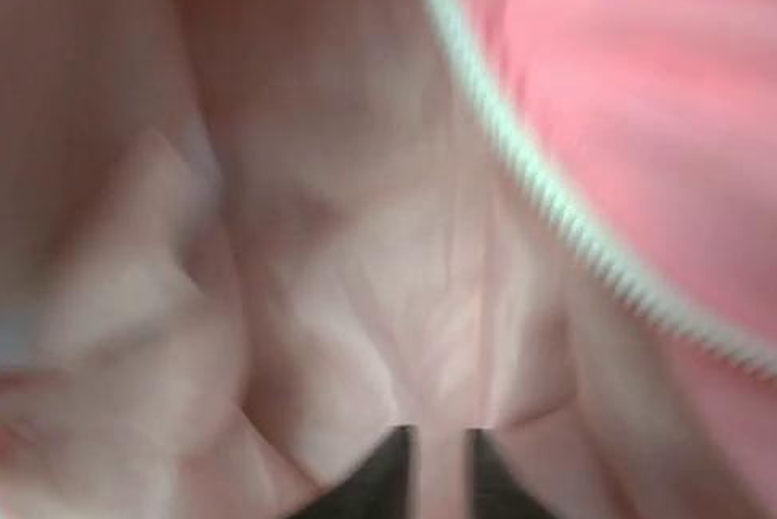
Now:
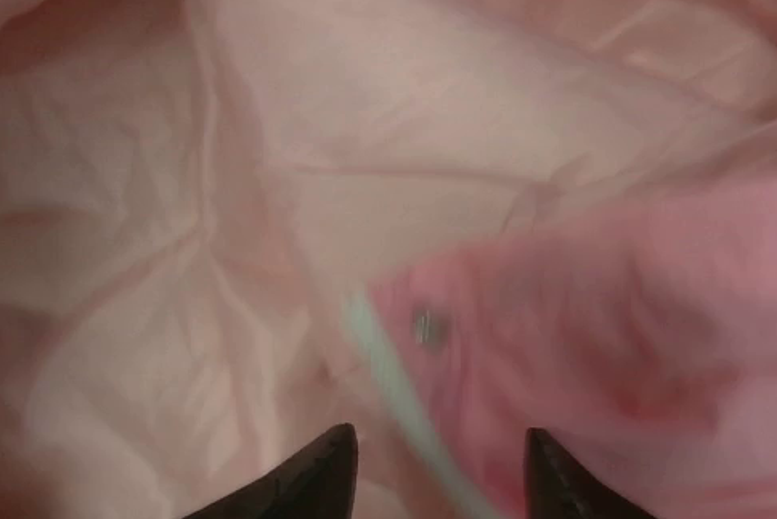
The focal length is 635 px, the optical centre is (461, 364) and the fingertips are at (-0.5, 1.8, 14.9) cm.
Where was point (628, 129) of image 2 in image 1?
out of view
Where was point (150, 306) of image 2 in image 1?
[421, 213]
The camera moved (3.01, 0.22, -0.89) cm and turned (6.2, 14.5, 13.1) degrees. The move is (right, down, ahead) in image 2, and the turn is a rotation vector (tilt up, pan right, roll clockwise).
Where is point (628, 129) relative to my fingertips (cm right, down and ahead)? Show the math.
In image 1: out of view, so can't triangulate
Depth ≈ 18.2 cm
Right of the camera = (x − centre x) × depth / focal length = (628 − 461) × 18.2 / 635 = 4.8 cm
Down from the camera = (y − centre y) × depth / focal length = (129 − 364) × 18.2 / 635 = -6.7 cm
Offset = (right, down, depth) − fingertips = (4.8, -6.7, 18.2) − (-0.5, 1.8, 14.9) = (5.3, -8.5, 3.3) cm
Is that point where the fingertips would close? no
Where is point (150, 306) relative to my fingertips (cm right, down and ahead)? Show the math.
In image 1: (421, 213)
Lens distortion: small
Corrected for the turn = (421, 213) rotated by (-6.2, -14.5, -13.1) degrees = (230, 310)
Disparity in x = 230 − 150 = 80 px
Pixels from centre = 230 − 461 = -231 px
Depth = (focal length × move right − pixels from centre × move ahead) / disparity = (635 × 3.01 − (-231) × (-0.89)) / 80 = (1911.35 − 205.59) / 80 = 1705.76 / 80 = 21.3 cm
Right of the camera = (x − centre x) × depth / focal length = (150 − 461) × 21.3 / 635 = -10.4 cm
Down from the camera = (y − centre y) × depth / focal length = (306 − 364) × 21.3 / 635 = -1.9 cm
Offset = (right, down, depth) − fingertips = (-10.4, -1.9, 21.3) − (-0.5, 1.8, 14.9) = (-9.9, -3.7, 6.4) cm
Is that point where the fingertips would close? no
